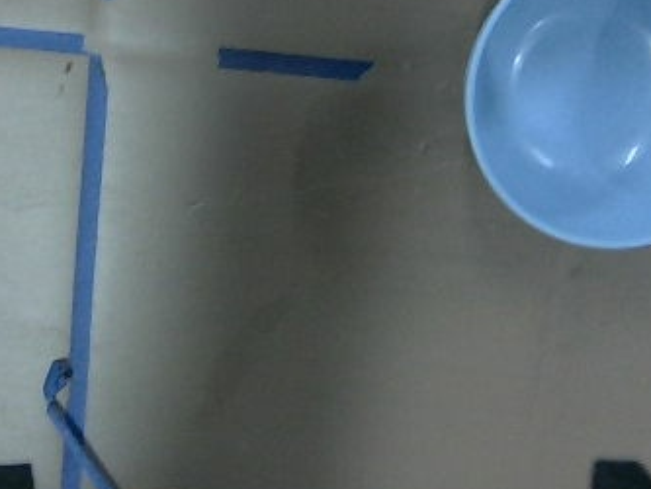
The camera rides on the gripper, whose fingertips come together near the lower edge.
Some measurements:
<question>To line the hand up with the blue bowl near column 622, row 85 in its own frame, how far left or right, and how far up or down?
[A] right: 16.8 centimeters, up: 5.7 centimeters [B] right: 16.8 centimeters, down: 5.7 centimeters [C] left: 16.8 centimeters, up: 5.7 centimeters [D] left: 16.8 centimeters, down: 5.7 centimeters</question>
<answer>[A]</answer>
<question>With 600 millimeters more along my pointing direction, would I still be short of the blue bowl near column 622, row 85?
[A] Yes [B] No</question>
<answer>[B]</answer>
